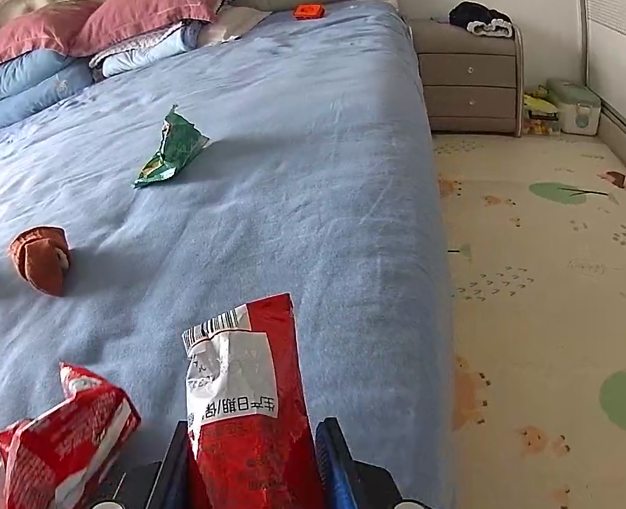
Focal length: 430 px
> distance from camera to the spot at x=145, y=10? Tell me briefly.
About 51.0 inches.
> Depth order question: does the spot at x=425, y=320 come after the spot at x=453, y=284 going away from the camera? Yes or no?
No.
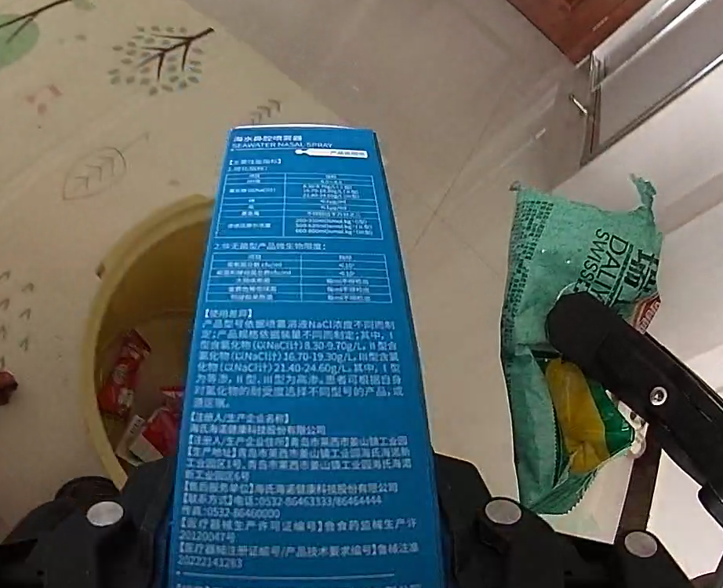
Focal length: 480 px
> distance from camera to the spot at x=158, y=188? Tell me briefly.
About 25.1 inches.
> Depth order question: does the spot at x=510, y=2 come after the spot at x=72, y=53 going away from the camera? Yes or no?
Yes.
